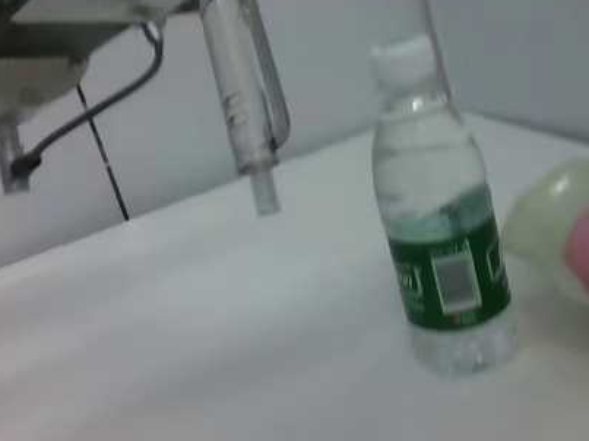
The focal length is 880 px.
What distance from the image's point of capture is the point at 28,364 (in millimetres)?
632

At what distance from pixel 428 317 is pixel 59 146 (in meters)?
0.486

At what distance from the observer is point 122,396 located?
554 mm

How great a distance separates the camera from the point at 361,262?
2.094 ft

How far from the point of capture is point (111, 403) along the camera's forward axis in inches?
21.64

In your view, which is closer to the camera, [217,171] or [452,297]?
[452,297]

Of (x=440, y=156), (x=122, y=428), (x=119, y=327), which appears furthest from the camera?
(x=119, y=327)

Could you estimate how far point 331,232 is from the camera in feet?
2.313

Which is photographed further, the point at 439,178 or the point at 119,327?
the point at 119,327

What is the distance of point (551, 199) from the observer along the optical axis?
0.539 meters

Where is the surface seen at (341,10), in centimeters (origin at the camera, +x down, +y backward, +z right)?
(-21.1, -88.1, 4.7)

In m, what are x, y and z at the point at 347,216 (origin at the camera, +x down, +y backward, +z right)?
(-0.003, -0.725, 0.043)

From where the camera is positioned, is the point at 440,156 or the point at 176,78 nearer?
the point at 440,156

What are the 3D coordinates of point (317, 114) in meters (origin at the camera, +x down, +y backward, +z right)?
(-0.110, -0.909, 0.024)

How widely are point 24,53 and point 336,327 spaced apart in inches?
11.32

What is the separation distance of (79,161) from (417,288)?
478 mm

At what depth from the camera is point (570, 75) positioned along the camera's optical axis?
0.729 m

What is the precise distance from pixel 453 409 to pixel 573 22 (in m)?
0.386

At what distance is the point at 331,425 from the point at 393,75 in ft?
0.605

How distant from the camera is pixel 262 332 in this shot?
582 mm

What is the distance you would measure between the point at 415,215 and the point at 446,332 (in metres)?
0.067

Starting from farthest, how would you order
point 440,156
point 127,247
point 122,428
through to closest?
point 127,247
point 122,428
point 440,156

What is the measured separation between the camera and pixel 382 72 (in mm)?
430
